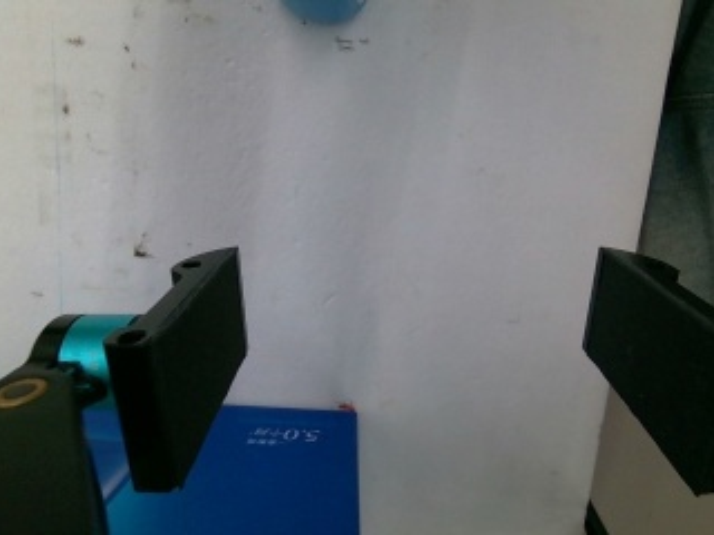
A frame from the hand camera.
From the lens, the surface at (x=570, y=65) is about 9 inches away.
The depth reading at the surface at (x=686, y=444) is 3 inches.
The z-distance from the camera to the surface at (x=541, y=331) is 10 inches.
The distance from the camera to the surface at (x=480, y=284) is 10 inches.
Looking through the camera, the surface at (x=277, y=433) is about 9 inches away.
